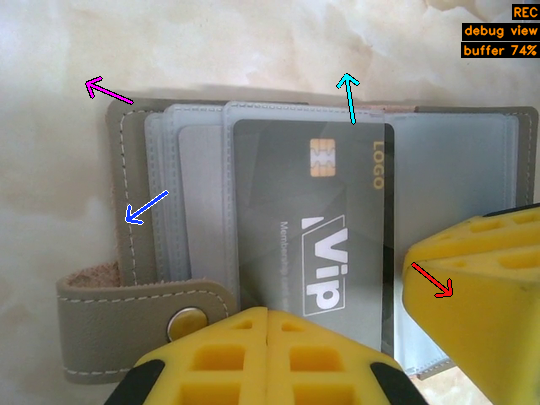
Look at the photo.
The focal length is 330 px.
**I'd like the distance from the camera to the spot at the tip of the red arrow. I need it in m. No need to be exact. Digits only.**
0.09

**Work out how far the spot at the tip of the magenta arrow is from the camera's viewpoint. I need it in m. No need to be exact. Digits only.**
0.08

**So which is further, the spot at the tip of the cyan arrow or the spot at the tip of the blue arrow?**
spot at the tip of the cyan arrow

